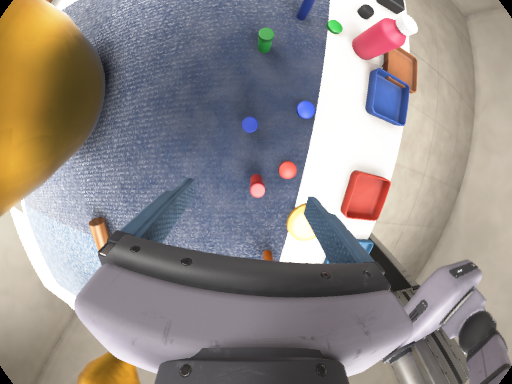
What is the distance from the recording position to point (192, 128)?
272 mm

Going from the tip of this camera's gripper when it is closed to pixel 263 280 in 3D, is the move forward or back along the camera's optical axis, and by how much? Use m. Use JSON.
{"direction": "back", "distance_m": 0.143}

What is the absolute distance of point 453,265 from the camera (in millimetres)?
216

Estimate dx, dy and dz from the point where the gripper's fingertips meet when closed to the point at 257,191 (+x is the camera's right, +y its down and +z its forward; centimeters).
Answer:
(0.8, -0.6, 4.6)

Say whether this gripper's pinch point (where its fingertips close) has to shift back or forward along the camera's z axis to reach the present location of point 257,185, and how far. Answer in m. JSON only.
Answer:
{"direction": "forward", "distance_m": 0.043}

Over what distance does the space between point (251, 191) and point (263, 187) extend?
0.68 inches

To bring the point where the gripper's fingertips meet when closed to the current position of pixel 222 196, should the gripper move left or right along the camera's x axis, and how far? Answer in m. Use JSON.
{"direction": "left", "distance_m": 0.051}

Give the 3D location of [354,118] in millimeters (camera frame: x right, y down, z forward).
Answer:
(168, -126, 271)

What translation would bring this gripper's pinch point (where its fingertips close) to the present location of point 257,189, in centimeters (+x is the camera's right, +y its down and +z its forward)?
(0.8, -0.9, 4.5)

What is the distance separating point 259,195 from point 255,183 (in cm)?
1.8

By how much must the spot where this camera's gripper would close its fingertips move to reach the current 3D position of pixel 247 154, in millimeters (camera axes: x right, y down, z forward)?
(-8, -65, 81)

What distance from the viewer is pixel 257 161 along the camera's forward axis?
294 millimetres

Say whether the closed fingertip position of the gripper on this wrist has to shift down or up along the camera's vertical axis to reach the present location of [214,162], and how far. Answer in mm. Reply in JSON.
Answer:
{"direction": "up", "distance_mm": 53}

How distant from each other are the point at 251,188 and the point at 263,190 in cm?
1.7

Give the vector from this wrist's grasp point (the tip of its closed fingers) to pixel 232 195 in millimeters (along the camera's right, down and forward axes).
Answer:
(-34, 0, 104)

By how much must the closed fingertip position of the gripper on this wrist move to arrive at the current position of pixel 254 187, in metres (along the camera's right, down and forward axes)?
(0.004, -0.012, 0.044)

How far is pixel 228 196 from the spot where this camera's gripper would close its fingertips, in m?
0.11

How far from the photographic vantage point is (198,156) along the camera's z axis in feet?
0.94

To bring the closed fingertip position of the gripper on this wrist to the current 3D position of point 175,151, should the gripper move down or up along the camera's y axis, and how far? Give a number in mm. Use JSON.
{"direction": "up", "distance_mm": 73}

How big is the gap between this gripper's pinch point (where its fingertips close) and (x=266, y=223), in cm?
13.7
